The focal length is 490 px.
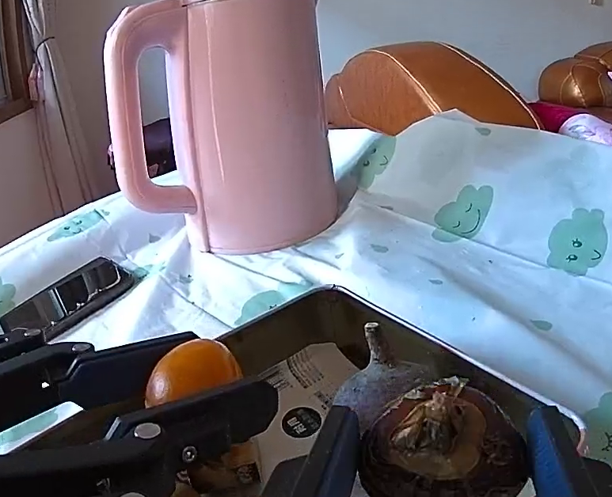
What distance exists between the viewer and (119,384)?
157 mm

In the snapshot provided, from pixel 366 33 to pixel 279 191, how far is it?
83.20 inches

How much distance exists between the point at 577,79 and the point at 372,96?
1376 mm

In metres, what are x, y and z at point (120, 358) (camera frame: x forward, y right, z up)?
(0.156, -0.065, -0.035)

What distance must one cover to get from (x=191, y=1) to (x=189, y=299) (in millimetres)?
218

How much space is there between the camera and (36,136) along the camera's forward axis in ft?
6.031

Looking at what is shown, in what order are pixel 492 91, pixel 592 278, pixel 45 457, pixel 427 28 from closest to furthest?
pixel 45 457 → pixel 592 278 → pixel 492 91 → pixel 427 28

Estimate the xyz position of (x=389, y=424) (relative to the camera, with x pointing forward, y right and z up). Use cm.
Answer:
(11.2, 1.9, -4.3)

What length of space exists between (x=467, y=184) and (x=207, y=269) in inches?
8.76

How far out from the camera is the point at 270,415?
0.147 metres

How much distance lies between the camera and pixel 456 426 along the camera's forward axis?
10.3 cm

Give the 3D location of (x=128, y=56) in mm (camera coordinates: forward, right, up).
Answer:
(319, -136, 137)

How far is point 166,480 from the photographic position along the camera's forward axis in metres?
0.103

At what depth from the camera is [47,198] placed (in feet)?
6.371

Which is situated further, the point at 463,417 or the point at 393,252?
the point at 393,252

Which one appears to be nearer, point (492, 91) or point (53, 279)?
point (53, 279)

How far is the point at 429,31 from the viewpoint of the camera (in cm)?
224.5

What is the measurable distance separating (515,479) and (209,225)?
0.340m

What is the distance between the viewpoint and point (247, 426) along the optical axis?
14.2 centimetres

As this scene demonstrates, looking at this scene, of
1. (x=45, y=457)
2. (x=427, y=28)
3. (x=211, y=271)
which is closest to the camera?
(x=45, y=457)

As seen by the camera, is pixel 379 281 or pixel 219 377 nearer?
pixel 219 377

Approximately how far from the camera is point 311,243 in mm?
398

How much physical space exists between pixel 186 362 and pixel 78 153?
2.096m
